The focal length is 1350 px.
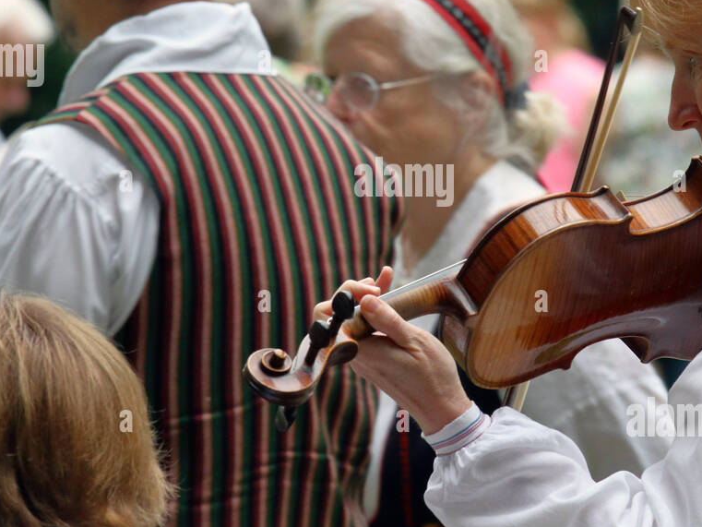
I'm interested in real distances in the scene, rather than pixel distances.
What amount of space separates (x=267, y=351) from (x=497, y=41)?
53.9 inches

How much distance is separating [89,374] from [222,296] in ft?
1.64

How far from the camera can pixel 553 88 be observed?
5554 millimetres

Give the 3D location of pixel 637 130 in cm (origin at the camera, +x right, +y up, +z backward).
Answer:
(112, 52, -524)

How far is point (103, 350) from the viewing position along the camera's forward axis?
163 cm

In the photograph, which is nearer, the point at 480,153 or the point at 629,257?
the point at 629,257

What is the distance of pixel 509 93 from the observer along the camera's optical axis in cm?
282

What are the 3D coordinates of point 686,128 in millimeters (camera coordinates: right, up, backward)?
(435, 174, -1731)

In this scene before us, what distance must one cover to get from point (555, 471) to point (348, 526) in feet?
2.66

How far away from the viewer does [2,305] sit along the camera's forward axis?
1.64 metres

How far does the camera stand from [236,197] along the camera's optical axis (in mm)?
2098

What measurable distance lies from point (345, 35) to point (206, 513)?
108 cm

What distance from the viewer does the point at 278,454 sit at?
2139 mm

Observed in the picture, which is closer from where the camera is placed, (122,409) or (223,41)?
(122,409)

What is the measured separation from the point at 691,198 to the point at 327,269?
69 centimetres

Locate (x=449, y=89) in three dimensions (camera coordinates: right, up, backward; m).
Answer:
(0.20, 0.35, -2.73)

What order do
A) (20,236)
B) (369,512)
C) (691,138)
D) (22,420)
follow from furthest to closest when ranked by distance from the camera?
1. (691,138)
2. (369,512)
3. (20,236)
4. (22,420)

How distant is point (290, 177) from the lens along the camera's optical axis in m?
2.18

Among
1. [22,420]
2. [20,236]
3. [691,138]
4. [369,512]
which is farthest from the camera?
[691,138]

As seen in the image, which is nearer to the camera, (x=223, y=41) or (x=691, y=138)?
(x=223, y=41)

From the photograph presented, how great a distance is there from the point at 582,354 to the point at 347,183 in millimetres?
489

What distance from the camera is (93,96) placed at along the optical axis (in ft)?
6.87

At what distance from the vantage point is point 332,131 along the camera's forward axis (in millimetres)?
2279
